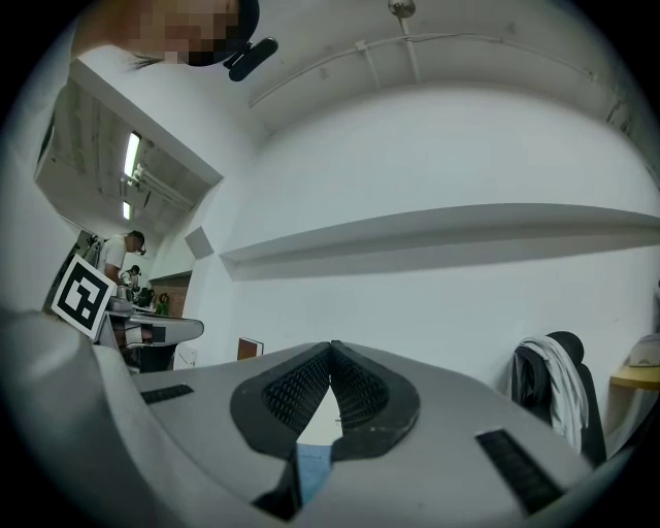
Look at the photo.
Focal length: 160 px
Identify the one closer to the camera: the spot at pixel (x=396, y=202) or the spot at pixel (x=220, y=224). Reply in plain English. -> Should be the spot at pixel (x=396, y=202).
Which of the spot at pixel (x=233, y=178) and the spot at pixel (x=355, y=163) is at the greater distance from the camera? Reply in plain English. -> The spot at pixel (x=233, y=178) is further away.
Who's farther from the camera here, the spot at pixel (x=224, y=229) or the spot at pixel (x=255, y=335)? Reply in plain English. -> The spot at pixel (x=224, y=229) is further.
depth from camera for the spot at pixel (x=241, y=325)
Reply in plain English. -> Its depth is about 849 millimeters.
